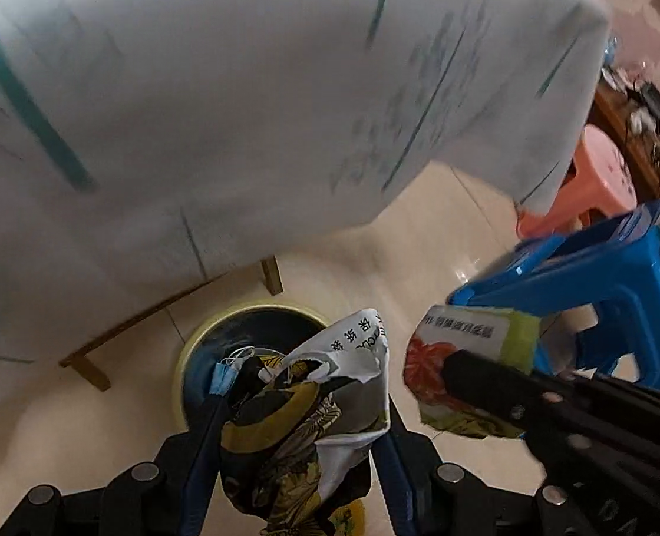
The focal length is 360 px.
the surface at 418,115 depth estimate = 14.8 cm
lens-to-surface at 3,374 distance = 12.0 cm
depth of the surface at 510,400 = 10.0 cm
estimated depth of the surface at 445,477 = 6.8 cm
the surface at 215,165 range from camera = 10.8 cm
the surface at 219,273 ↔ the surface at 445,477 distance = 16.8 cm
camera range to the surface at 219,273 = 20.3 cm
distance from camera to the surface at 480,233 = 86.4 cm
